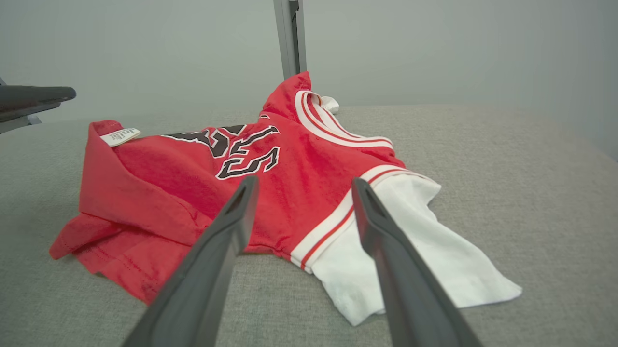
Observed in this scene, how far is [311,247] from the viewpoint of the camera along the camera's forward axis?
0.170m

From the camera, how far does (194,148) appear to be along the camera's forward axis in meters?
0.230

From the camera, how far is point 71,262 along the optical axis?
0.608 feet

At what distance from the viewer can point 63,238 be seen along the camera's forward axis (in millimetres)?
181

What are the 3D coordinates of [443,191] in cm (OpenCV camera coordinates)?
(12.6, 2.0, 21.8)

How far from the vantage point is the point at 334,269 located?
0.158 meters

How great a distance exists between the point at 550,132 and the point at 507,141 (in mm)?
80

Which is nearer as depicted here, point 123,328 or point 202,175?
point 123,328

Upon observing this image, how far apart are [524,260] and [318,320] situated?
15.4cm

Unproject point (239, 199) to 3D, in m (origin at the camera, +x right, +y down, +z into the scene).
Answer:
(-0.027, 0.011, 0.092)

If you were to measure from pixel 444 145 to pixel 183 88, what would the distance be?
701 mm

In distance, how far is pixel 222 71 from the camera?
2.116 feet

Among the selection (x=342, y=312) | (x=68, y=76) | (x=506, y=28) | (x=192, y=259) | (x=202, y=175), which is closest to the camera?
(x=192, y=259)

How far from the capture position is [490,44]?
53.0 cm

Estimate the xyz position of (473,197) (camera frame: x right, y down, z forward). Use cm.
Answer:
(15.1, 2.5, 21.1)

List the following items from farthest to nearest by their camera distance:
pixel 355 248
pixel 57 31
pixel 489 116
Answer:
pixel 57 31
pixel 489 116
pixel 355 248

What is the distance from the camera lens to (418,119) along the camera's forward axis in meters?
0.331

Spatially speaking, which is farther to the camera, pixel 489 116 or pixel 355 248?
pixel 489 116

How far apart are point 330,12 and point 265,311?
0.595 metres

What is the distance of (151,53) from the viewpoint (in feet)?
2.065

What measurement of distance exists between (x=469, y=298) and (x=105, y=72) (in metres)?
0.960

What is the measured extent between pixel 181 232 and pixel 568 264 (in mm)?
286
